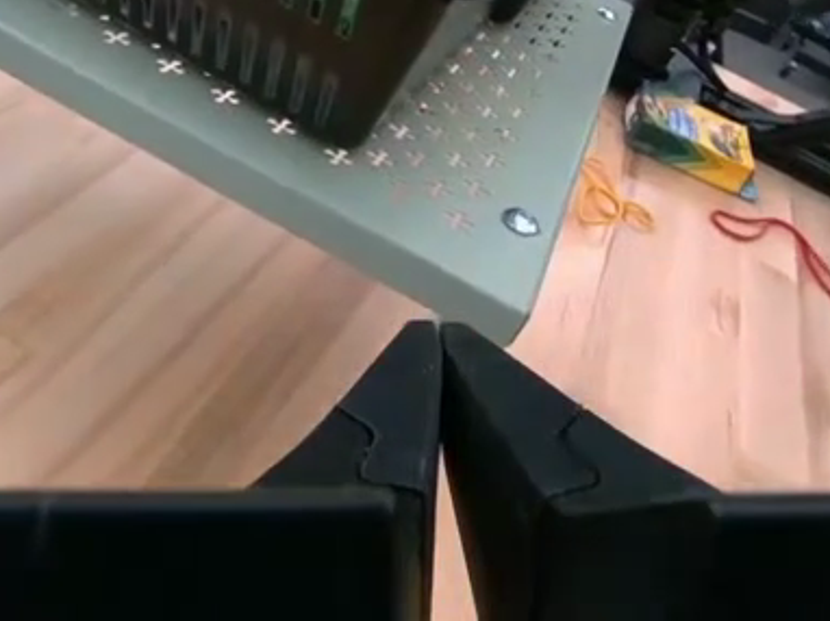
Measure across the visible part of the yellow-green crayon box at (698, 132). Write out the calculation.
Real size: about 10.5 cm
Endpoints: (631, 101), (752, 157)
Apparent size = sqrt((752 - 631)^2 + (157 - 101)^2) = 133 px
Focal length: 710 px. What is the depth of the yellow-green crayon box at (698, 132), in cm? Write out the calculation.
Depth = focal length * real size / apparent size = 710 * 10.5 / 133 = 56.1 cm
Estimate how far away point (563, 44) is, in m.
0.268
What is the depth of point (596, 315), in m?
0.399
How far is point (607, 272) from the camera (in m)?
0.433
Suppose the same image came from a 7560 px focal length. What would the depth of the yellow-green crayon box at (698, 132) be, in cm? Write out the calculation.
Depth = focal length * real size / apparent size = 7560 * 10.5 / 133 = 596.8 cm
